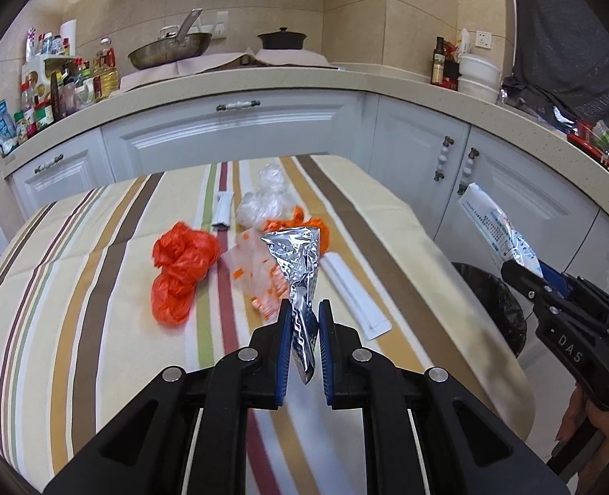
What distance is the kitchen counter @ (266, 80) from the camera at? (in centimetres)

53.9 centimetres

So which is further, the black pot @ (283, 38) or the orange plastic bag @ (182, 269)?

the black pot

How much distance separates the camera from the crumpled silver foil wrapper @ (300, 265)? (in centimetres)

12.6 centimetres

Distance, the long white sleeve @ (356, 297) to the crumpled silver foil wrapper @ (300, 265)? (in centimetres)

8.7 centimetres

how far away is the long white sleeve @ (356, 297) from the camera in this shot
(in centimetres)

19.4 centimetres

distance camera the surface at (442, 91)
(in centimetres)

41.2 centimetres

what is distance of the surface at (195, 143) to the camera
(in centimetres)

58.3 centimetres

